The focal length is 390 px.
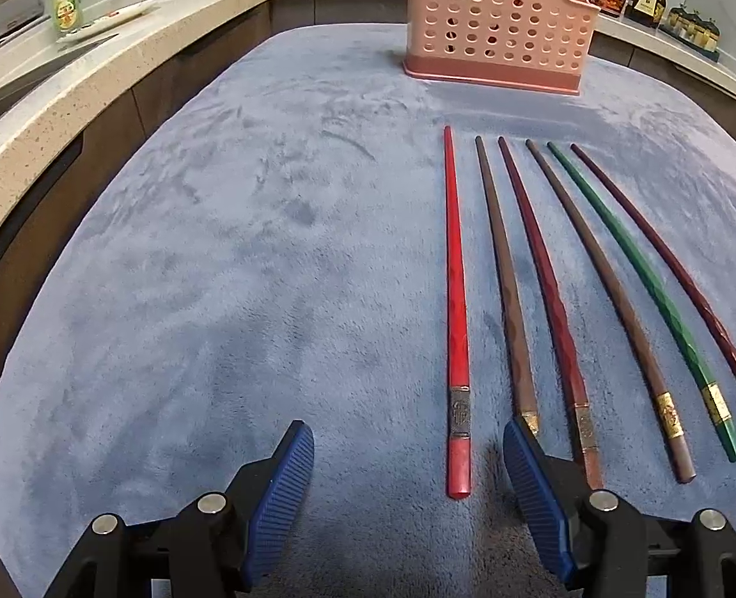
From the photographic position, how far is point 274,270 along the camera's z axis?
0.583 ft

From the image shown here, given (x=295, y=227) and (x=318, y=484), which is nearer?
(x=318, y=484)

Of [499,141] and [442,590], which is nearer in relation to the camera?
[442,590]

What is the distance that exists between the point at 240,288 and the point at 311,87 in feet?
0.767

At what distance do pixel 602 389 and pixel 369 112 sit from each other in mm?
246

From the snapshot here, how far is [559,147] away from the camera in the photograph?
253mm

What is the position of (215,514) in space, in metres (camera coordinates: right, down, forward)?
(-0.034, 0.046, 0.071)

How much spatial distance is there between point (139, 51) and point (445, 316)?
39.1 cm

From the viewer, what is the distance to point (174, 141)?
26.5 cm

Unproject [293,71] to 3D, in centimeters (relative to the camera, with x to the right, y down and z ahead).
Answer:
(-8.0, -22.9, 34.6)

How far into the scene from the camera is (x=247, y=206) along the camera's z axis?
20.8 cm

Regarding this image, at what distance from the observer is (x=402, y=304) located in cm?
16.4

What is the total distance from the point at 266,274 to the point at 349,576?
129mm

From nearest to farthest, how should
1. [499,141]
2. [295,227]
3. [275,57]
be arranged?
[295,227] < [499,141] < [275,57]

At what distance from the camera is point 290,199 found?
8.24 inches

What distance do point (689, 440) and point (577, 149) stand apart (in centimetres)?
21.8

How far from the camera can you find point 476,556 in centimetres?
10.2

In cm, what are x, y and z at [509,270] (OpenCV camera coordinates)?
(6.5, -1.4, 17.4)

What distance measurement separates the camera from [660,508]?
0.102 m

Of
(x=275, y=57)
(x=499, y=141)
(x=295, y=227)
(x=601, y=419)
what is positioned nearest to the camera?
(x=601, y=419)

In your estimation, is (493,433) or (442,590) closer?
(442,590)

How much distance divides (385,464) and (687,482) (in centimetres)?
12.5

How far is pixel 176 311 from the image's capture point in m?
0.165
